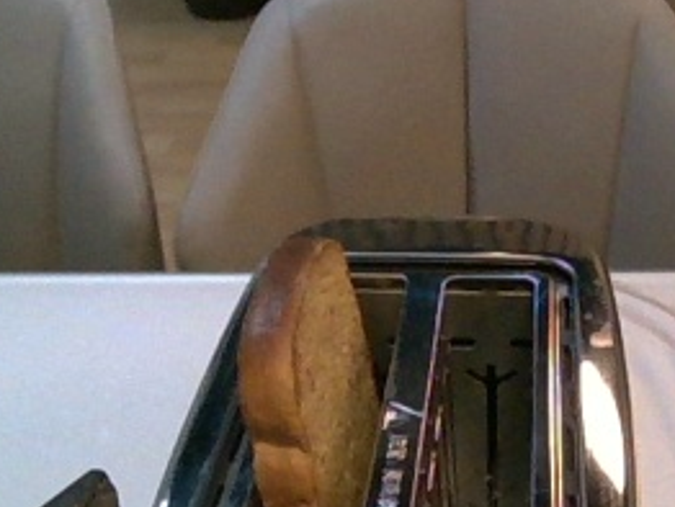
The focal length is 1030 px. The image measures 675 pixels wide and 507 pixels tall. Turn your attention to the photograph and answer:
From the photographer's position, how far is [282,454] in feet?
1.066

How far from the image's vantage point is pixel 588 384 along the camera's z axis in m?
0.362

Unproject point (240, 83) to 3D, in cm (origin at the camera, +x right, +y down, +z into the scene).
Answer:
(-8.0, -14.4, 89.1)

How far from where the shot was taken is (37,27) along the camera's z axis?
963mm

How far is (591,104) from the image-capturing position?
2.936ft

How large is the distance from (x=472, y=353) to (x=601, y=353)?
0.253 feet

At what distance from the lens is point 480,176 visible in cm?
94.6

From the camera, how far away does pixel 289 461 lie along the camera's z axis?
1.066 ft

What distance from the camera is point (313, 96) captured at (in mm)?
910

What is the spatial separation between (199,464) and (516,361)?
15.5 centimetres

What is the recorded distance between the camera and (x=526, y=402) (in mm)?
420

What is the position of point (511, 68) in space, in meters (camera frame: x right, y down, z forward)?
(0.157, -0.167, 0.918)

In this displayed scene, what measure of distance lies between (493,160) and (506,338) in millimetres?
524

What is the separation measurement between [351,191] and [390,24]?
15.2cm

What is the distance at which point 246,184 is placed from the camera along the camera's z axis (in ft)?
2.824

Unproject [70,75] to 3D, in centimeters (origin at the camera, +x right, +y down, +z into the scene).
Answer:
(-23.4, -15.8, 94.9)

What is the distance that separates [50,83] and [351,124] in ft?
0.908
